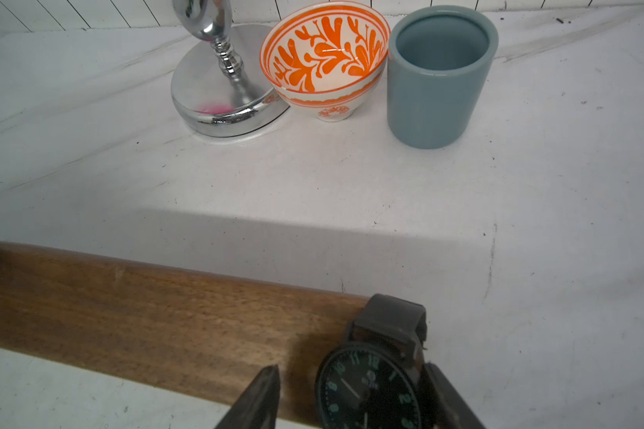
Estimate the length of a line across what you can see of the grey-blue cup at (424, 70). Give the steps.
True span ≈ 7.3 cm
Edges: (388, 58), (480, 91)
Span in the image = √((480 - 388)² + (91 - 58)²) = 98 px
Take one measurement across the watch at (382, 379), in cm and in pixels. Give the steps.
True span ≈ 3.4 cm
Edges: (316, 381), (420, 378)
Span in the image = √((420 - 316)² + (381 - 378)²) = 104 px
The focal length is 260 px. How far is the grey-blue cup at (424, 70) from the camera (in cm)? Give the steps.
Depth = focal length · true span / span in the image = 260 · 7.3 / 98 = 19.4 cm
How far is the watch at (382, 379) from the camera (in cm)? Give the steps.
Depth = focal length · true span / span in the image = 260 · 3.4 / 104 = 8.5 cm
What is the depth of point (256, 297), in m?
0.112
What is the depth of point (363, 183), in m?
0.235
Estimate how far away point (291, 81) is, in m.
0.259
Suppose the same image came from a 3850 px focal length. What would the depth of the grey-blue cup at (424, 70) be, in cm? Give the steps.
Depth = focal length · true span / span in the image = 3850 · 7.3 / 98 = 286.8 cm
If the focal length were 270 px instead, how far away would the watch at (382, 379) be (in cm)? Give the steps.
Depth = focal length · true span / span in the image = 270 · 3.4 / 104 = 8.8 cm
